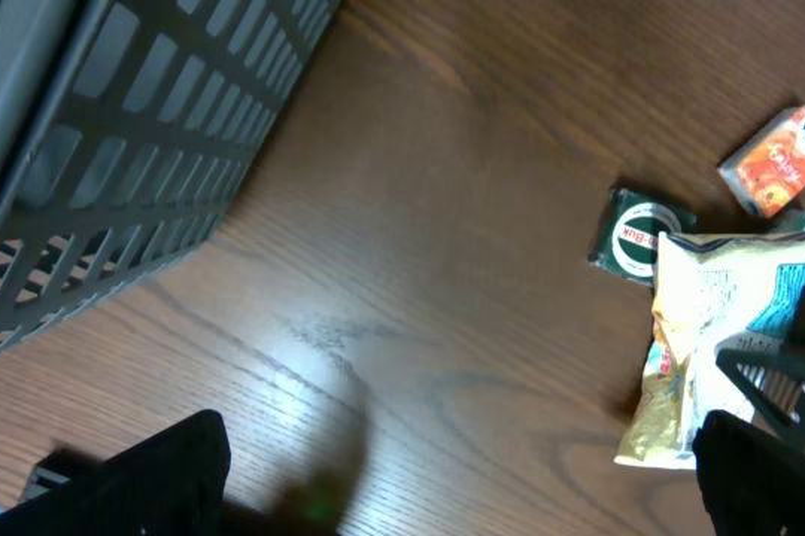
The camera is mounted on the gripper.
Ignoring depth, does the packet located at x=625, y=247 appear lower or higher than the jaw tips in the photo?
Higher
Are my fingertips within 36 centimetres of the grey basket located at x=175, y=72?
Yes
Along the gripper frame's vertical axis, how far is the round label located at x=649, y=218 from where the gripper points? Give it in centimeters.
Down by 5.2 centimetres
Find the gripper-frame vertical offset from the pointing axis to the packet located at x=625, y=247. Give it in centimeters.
Down by 7.3 centimetres
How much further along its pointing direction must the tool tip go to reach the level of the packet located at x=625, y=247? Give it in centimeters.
26.3 centimetres
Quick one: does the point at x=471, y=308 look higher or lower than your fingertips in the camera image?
Higher
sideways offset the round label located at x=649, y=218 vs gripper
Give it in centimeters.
Right by 14.3 centimetres
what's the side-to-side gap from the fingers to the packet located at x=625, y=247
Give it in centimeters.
Right by 12.5 centimetres
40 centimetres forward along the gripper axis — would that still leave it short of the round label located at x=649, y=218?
No
